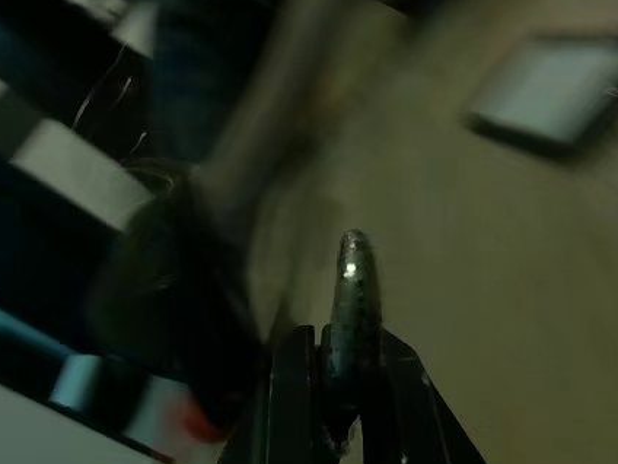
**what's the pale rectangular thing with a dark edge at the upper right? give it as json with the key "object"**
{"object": "too blurry to tell, a flat pale rectangle with a dark edge"}

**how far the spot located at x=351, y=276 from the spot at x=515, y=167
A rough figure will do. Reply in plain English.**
The 3D distance between the spot located at x=351, y=276 and the spot at x=515, y=167 comes to 0.23 m.

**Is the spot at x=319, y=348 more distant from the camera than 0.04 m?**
yes

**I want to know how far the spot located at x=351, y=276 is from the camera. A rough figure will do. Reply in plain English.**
The camera's distance to the spot located at x=351, y=276 comes out to 0.09 m.

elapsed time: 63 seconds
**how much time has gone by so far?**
63 seconds

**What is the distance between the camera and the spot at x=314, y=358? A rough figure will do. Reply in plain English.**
The distance from the camera to the spot at x=314, y=358 is 0.09 m.

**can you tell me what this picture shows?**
it's a dark, blurry view with a dark gripper at the bottom, a plain brownish surface on the right, and a jumble of dark and pale shapes on the left.

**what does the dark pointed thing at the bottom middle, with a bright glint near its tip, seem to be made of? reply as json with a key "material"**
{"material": "unclear, but it looks hard and shiny, maybe metal or plastic"}

